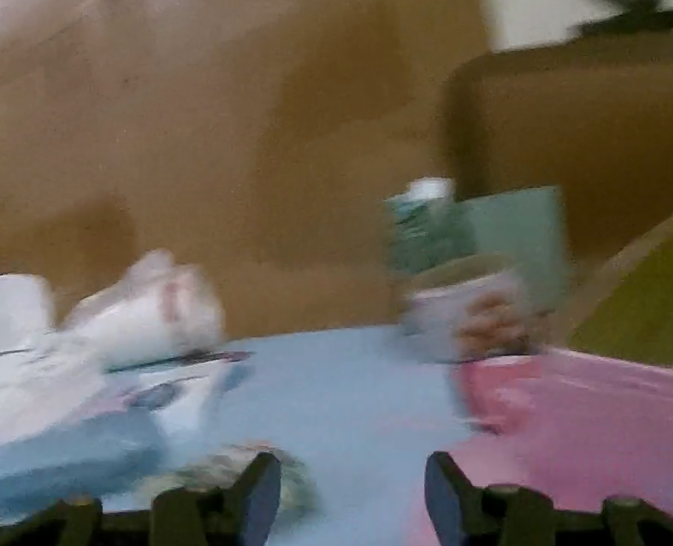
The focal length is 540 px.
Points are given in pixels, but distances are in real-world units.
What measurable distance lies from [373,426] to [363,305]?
0.264 meters

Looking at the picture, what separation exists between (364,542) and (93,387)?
0.334 metres

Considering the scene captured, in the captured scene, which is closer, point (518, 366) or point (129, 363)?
point (518, 366)

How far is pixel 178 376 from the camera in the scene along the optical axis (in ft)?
1.421

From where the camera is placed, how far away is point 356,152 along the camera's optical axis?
535 millimetres

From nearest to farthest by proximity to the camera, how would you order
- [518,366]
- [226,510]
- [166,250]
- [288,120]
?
[226,510]
[518,366]
[288,120]
[166,250]

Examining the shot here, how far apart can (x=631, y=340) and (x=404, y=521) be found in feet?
0.581

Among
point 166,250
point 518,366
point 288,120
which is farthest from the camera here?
point 166,250

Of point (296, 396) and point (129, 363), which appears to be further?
point (129, 363)

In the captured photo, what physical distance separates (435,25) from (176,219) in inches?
13.91

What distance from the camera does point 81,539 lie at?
2.71 inches

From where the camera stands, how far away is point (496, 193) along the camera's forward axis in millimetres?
489

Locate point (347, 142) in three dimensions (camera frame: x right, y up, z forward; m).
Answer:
(0.011, 0.130, 0.534)

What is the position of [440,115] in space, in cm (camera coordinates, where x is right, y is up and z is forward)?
(9.8, 15.2, 50.4)

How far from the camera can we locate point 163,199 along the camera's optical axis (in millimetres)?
613

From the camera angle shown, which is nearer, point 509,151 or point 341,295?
point 509,151

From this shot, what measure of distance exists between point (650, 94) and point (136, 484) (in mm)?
506

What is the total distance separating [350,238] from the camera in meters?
0.560

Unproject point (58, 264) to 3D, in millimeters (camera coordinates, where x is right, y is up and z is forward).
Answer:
(-383, 20, 686)

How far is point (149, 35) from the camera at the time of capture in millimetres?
560

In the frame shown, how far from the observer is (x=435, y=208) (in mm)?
471

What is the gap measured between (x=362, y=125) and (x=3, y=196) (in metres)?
0.533

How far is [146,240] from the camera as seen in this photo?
0.635 meters
